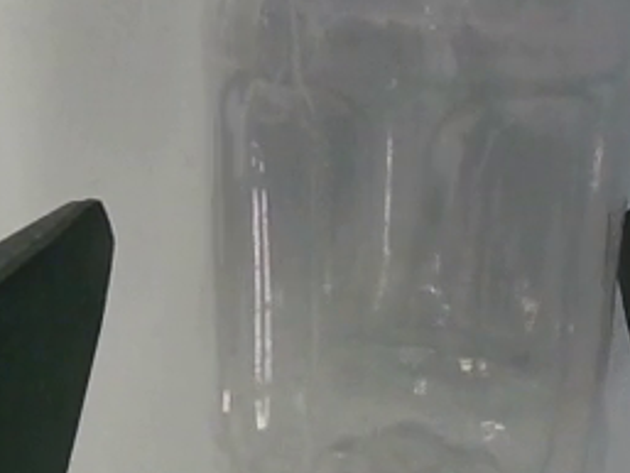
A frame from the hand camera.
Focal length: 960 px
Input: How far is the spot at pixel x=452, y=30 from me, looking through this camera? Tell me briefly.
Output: About 16.1 centimetres from the camera.
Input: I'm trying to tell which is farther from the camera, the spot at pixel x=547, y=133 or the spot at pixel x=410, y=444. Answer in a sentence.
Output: The spot at pixel x=410, y=444 is the more distant one.
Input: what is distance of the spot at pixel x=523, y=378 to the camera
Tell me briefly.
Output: 18.3 centimetres, roughly.
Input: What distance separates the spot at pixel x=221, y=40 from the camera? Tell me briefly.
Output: Roughly 17.9 centimetres from the viewpoint.
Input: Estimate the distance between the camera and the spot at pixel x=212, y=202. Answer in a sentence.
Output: That's 19.1 centimetres.
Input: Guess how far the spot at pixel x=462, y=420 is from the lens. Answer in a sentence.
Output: The depth is 18.8 centimetres.
